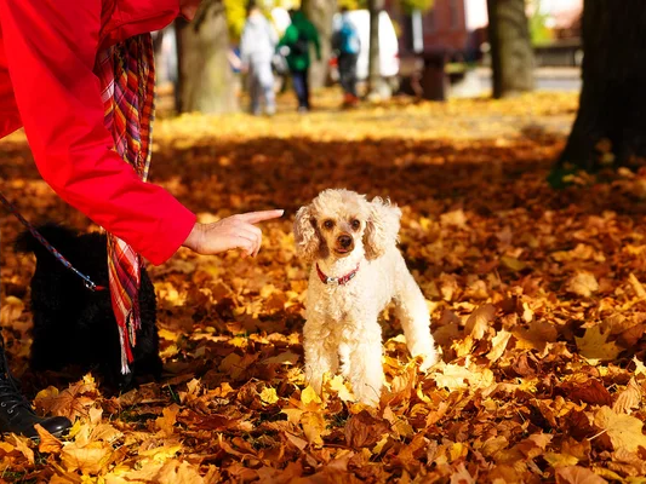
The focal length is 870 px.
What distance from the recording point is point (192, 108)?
18498 mm

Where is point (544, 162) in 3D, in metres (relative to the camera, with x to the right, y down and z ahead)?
(2.55, -0.91, 9.96)

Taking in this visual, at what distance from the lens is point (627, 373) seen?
149 inches

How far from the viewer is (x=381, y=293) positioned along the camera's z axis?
402cm

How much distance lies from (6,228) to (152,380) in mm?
4632

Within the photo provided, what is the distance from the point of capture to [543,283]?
17.9ft

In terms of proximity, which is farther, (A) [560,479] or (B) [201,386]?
(B) [201,386]

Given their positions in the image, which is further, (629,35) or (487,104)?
(487,104)

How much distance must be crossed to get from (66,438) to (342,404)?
1138 millimetres

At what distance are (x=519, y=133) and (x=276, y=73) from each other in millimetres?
16830

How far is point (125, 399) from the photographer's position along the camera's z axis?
3906 millimetres

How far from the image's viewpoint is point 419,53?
2122 cm

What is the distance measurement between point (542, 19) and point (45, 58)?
55583mm

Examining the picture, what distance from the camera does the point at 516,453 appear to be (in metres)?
3.01

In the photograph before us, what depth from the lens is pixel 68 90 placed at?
102 inches

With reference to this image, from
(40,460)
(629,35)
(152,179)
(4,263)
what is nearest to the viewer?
(40,460)

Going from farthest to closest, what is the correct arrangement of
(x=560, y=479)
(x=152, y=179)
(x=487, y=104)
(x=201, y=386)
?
(x=487, y=104) → (x=152, y=179) → (x=201, y=386) → (x=560, y=479)

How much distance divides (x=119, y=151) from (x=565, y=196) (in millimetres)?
5448

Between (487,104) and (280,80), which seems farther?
(280,80)

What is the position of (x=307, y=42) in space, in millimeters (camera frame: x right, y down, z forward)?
(-365, -4621, 20109)

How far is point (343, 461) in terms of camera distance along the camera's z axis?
2.93 m

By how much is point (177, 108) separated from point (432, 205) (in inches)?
479

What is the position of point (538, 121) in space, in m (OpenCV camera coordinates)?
(3.57, -1.99, 14.35)
